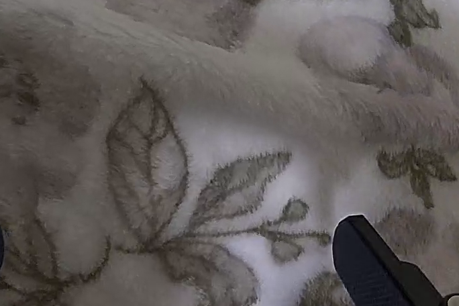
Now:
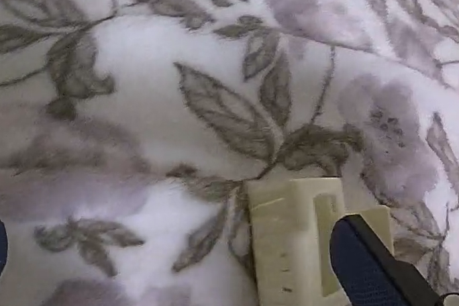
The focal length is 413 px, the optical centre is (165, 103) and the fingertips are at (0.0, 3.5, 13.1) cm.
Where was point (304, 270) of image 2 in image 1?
out of view
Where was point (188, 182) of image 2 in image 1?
out of view
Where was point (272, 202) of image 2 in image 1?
out of view
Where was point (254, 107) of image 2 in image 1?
out of view
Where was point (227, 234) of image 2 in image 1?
out of view
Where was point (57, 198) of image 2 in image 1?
[409, 123]
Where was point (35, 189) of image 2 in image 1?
[395, 110]
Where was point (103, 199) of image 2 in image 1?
[443, 132]
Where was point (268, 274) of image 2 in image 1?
out of view
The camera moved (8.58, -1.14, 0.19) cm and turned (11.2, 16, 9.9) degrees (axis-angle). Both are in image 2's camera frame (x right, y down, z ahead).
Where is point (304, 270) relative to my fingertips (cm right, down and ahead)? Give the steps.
Same point in image 1: out of view, so can't triangulate
Depth by eye ≈ 12.4 cm
Right of the camera ≈ 4.7 cm
Down from the camera ≈ 5.6 cm
Offset = (right, down, depth) - fingertips = (4.7, 5.6, 12.4) - (0.0, 3.5, 13.1) = (4.7, 2.1, -0.7) cm
Would the fingertips close on that exact spot? maybe
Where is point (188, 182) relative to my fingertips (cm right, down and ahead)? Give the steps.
Same point in image 1: out of view, so can't triangulate
Depth by eye ≈ 15.3 cm
Right of the camera = (x - centre x) * depth / focal length = (188 - 165) * 15.3 / 413 = 0.9 cm
Down from the camera = (y - centre y) * depth / focal length = (182 - 103) * 15.3 / 413 = 2.9 cm
Offset = (right, down, depth) - fingertips = (0.9, 2.9, 15.3) - (0.0, 3.5, 13.1) = (0.9, -0.6, 2.2) cm
Would the fingertips close on that exact spot? no
